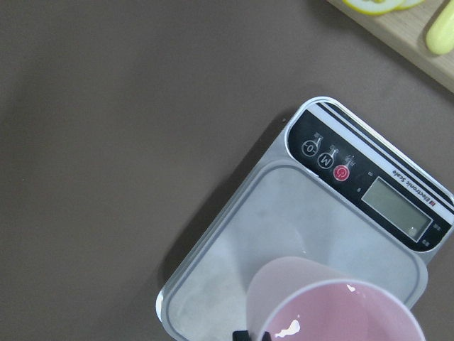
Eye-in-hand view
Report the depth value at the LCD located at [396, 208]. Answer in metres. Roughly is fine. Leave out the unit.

0.24

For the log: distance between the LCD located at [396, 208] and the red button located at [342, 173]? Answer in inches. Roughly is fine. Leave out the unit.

2

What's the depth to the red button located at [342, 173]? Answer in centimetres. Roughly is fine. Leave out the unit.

24

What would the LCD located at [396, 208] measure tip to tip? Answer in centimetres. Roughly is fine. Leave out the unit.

5

